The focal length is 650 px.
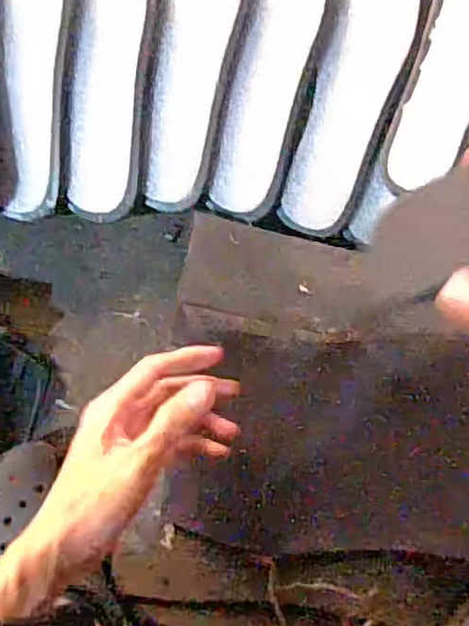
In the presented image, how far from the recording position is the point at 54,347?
57.3cm

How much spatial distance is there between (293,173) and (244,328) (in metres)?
0.138

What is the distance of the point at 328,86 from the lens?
0.545 m

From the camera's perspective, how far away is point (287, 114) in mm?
541

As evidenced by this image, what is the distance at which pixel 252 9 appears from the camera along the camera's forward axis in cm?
53.4

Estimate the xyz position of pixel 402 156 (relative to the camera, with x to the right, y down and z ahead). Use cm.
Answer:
(14.2, -13.1, 54.5)

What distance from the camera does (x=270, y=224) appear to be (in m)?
0.557

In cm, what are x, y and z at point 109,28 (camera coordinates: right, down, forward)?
(-9.7, -22.3, 53.3)

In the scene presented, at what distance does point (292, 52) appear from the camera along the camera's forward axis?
0.535 metres

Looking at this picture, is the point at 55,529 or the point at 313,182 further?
the point at 313,182

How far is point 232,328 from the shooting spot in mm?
550

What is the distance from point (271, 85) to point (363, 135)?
0.086m

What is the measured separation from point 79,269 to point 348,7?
311 mm

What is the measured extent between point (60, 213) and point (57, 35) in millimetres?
137

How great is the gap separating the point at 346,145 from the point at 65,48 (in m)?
0.237

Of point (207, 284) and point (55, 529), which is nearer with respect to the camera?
point (55, 529)

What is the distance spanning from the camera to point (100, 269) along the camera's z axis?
57.3 centimetres

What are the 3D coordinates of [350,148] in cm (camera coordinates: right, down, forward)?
(9.8, -13.7, 54.8)

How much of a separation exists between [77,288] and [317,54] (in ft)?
0.921

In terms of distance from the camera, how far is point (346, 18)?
54.0 cm

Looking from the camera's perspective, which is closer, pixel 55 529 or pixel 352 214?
pixel 55 529
